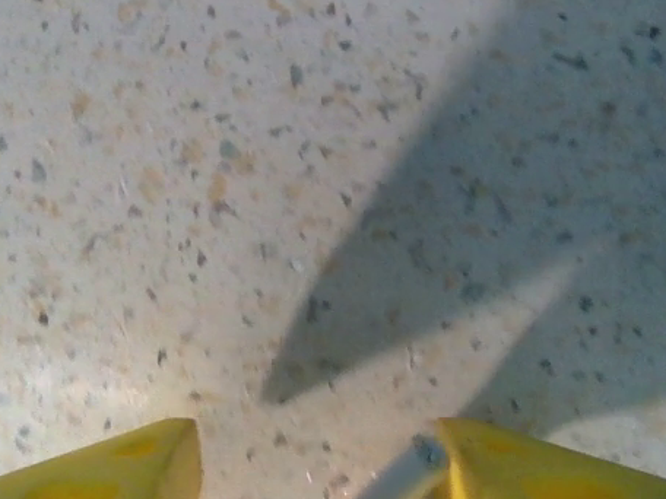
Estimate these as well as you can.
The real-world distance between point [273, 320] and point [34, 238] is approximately 0.043 meters.
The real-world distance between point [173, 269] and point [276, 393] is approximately 0.027 meters.
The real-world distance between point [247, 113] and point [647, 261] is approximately 0.067 meters.
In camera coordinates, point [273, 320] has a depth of 0.095 meters.
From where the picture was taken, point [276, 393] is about 0.098 meters away.
